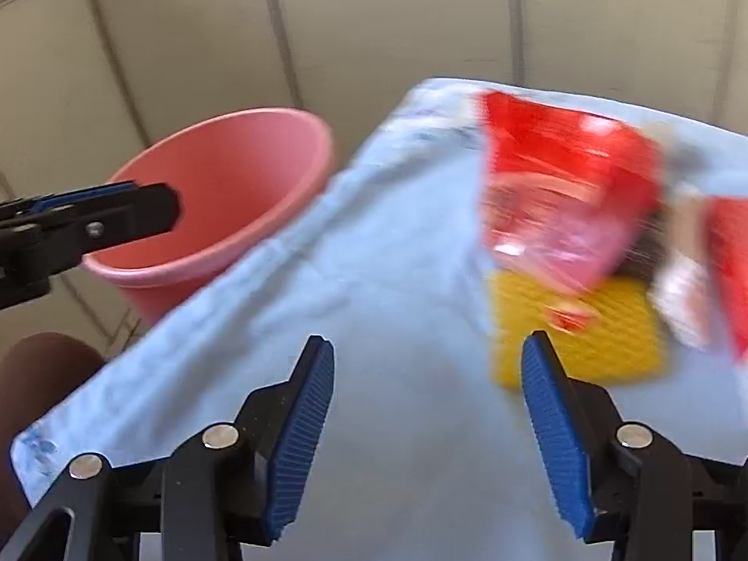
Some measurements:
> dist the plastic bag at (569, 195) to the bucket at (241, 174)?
Approximately 35 cm.
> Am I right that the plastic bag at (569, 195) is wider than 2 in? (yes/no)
Yes.
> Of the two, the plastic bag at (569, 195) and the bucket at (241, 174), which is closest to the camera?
The plastic bag.
